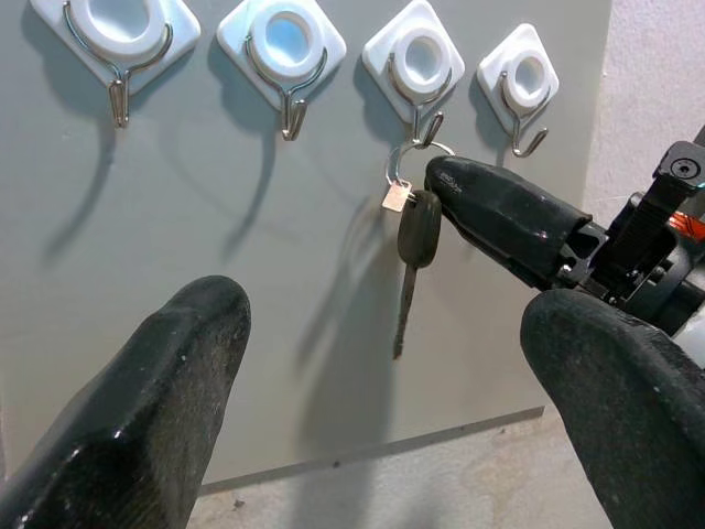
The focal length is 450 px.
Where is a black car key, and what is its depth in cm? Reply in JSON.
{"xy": [420, 226], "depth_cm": 19.3}
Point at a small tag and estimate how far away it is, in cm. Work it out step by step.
Position in the image: (398, 195)
Opposite edges: (390, 210), (405, 180)
Size in pixels = √((405 − 390)² + (210 − 180)²) = 34 px
Actual size ≈ 1.7 cm
Depth = focal length × actual size / size in pixels = 450 × 1.7 / 34 = 22.5 cm
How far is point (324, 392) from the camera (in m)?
0.228
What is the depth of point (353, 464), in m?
0.248
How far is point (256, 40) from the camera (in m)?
0.175
